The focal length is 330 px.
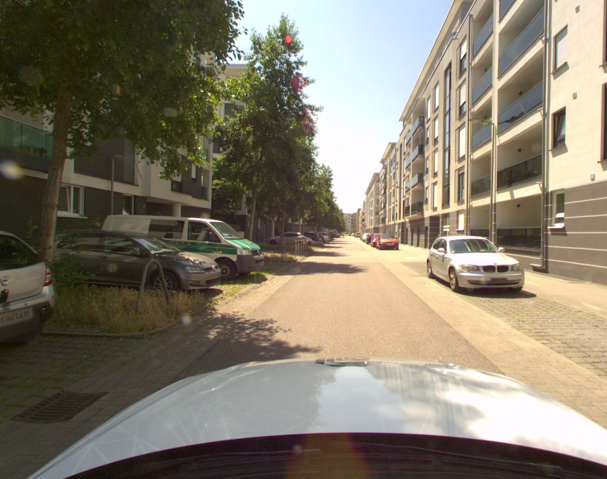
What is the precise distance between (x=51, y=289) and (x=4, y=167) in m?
9.21

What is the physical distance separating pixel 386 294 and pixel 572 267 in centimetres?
729

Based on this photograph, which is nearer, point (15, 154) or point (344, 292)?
point (344, 292)

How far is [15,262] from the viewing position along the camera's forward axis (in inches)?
167

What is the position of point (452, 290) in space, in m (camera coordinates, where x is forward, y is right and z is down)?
(8.31, 3.90, 1.31)

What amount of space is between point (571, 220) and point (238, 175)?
1495 centimetres

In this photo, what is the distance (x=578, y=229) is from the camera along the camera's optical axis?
9873mm

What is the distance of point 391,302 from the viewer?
7011 millimetres

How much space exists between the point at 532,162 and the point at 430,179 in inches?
536

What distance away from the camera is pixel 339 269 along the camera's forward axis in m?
13.8

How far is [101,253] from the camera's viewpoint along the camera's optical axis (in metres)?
8.10

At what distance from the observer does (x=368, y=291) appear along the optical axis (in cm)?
842

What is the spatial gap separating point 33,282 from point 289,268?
10.9 metres

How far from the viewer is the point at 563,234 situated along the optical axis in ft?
34.8

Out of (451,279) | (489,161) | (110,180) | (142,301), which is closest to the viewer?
(142,301)

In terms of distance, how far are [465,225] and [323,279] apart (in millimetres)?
13631

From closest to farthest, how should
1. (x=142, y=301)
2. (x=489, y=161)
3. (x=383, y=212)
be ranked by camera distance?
(x=142, y=301) → (x=489, y=161) → (x=383, y=212)

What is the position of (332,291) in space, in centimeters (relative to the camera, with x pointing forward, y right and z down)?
(864, 81, 133)

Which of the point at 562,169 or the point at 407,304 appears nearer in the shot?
the point at 407,304

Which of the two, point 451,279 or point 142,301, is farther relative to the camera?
point 451,279

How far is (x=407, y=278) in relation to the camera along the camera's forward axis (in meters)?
10.6

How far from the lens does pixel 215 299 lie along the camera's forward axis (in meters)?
7.93

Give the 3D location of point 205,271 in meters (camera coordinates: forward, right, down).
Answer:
(8.29, -2.29, 0.76)
